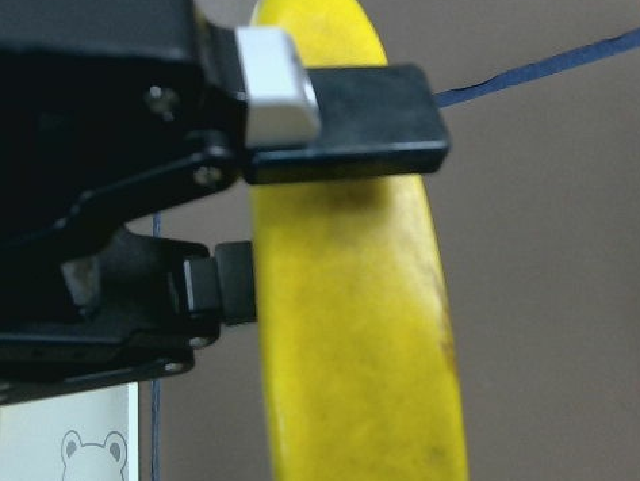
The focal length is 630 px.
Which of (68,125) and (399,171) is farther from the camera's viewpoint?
(399,171)

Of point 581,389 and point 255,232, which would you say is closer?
point 255,232

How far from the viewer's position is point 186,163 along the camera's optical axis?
0.102 m

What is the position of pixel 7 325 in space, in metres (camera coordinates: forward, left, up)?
(0.139, 0.070, -0.019)

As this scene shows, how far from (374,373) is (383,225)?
29 mm

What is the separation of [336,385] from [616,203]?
25.3 centimetres

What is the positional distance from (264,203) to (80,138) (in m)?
0.047

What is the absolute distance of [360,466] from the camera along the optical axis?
11.4 cm

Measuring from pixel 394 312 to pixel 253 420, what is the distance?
0.353 metres

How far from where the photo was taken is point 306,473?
0.375ft

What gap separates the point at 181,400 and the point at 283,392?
40.5 cm

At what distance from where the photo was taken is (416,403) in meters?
0.117

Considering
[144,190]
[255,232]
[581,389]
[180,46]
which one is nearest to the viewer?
[180,46]

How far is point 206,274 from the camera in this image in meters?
0.176

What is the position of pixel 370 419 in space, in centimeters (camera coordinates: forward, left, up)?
(11.5, -0.9, -3.2)

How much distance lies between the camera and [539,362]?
0.334 meters

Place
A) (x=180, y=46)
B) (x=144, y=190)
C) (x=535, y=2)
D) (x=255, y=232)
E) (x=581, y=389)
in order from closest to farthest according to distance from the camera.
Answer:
(x=180, y=46) < (x=144, y=190) < (x=255, y=232) < (x=581, y=389) < (x=535, y=2)

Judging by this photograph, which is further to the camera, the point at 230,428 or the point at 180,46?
the point at 230,428

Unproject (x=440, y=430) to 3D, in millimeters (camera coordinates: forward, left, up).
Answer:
(116, -22, -34)

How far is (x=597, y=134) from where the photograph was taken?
12.88 inches

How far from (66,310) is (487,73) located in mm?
296

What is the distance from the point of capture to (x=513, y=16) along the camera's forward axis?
0.361 meters

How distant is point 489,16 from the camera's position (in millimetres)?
370
